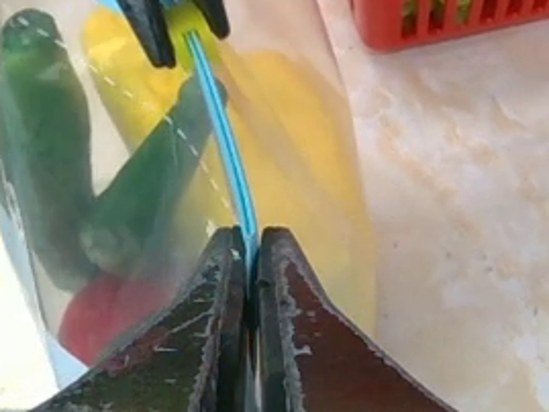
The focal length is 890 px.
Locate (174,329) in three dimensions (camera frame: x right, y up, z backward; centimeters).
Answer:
(-1.1, -1.4, -10.1)

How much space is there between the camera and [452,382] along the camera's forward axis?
403mm

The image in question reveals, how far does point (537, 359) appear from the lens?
1.329 feet

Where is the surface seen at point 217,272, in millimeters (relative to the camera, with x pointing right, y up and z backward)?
(-8, -9, -122)

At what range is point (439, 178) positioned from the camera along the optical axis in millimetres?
445

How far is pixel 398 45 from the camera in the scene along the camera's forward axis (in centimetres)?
46.1

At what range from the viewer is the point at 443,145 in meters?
0.453

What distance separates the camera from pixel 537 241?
0.429 meters

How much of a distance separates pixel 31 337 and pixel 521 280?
232mm

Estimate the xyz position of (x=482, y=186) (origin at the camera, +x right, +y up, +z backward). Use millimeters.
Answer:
(104, 10, -443)

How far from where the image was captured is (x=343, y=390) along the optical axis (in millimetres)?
84

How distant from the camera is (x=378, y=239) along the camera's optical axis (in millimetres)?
432

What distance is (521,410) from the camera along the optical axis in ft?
1.301
